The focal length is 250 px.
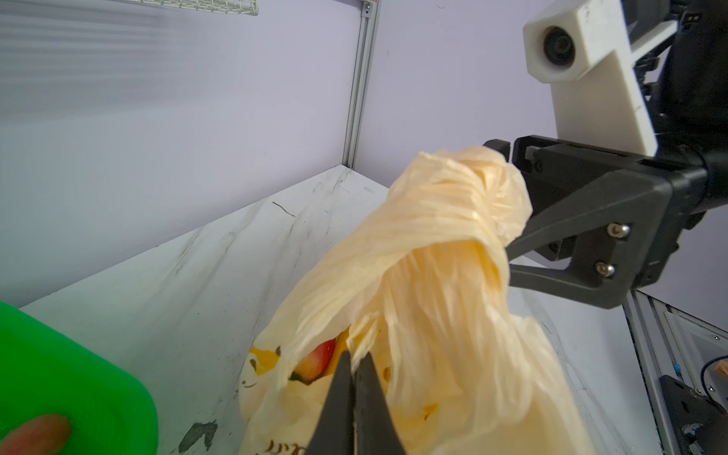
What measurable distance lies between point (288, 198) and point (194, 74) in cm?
27.0

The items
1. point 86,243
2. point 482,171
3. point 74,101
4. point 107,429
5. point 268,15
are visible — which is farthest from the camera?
point 268,15

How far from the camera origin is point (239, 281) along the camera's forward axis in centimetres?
39.2

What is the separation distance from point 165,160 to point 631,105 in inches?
20.08

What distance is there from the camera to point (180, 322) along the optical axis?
1.080ft

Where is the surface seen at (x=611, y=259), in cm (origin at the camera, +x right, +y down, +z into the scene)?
(12.7, 1.7, 12.7)

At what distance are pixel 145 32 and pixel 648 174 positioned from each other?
48.8 centimetres

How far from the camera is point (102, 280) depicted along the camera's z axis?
35.4 cm

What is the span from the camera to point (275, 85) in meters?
0.501

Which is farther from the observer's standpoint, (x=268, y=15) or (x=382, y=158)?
(x=382, y=158)

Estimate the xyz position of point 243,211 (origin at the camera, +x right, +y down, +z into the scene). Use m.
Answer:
(-0.232, -0.025, 0.522)

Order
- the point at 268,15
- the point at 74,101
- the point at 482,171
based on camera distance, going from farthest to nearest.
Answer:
the point at 268,15 > the point at 74,101 > the point at 482,171

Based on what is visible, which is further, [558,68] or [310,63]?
[310,63]

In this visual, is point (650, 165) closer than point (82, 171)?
Yes

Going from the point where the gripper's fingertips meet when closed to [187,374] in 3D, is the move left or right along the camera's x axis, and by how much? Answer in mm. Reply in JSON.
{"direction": "left", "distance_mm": 189}

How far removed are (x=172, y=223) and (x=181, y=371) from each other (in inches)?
9.89

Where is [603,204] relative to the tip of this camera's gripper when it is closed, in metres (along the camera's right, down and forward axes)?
(0.110, -0.059, 0.020)

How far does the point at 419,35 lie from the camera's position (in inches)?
22.80

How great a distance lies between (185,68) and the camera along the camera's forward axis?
0.368m

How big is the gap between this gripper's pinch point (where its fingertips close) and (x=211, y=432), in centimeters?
25.7

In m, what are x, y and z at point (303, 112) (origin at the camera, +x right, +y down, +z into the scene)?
(-0.125, -0.241, 0.587)

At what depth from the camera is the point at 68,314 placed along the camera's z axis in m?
0.313

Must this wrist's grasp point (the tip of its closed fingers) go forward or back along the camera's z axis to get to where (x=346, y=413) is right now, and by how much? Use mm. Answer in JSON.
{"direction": "back", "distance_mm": 27}

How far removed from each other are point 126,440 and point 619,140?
1.138 feet

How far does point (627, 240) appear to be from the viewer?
4.76 inches

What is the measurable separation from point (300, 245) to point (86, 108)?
32.2 centimetres

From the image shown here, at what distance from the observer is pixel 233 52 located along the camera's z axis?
41.2cm
